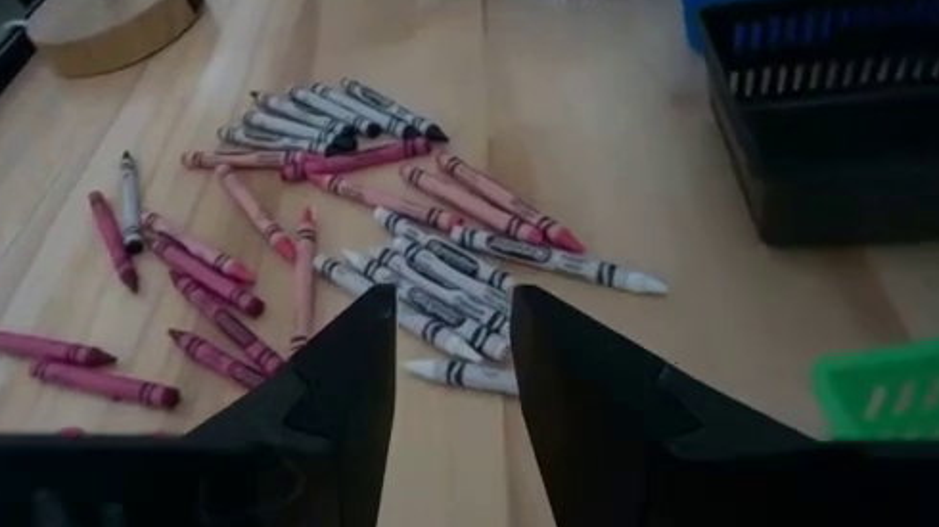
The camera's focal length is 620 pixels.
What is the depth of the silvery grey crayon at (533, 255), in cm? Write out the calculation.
True size ≈ 9.2 cm
Opposite edges: (450, 235), (666, 289)
Size in pixels = √((666 − 450)² + (289 − 235)²) = 223 px
Distance from the camera = focal length × true size ÷ size in pixels = 620 × 9.2 ÷ 223 = 25.6 cm
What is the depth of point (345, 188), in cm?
31.7
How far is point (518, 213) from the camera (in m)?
0.279
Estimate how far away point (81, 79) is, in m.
0.480
